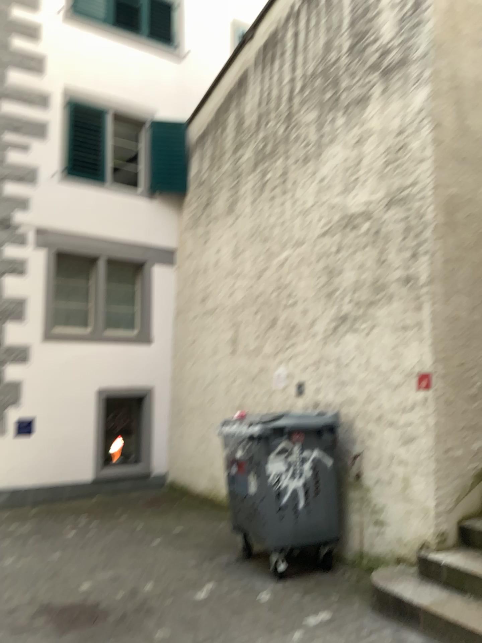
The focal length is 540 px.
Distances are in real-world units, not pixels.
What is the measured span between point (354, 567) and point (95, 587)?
6.98 feet

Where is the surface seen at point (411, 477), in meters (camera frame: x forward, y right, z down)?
(4.03, 1.27, 1.18)

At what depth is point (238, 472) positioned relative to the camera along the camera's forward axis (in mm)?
4879

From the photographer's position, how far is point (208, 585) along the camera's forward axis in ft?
14.1

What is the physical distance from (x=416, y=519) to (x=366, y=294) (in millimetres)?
1852

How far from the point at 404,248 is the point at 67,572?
13.3 ft

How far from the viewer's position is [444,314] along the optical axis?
159 inches

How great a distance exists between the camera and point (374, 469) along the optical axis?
441 centimetres

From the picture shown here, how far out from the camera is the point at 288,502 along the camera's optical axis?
4.41 m

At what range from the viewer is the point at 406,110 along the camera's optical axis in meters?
4.50

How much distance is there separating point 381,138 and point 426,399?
2.31 meters

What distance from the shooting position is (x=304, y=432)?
14.9 ft

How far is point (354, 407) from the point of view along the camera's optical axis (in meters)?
4.73

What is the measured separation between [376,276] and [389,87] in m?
1.66

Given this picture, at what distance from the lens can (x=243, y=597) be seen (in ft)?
13.2

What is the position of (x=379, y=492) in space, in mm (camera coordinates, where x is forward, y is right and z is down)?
(4316, 1096, 1380)

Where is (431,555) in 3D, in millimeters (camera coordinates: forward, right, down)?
(3760, 1323, 1640)
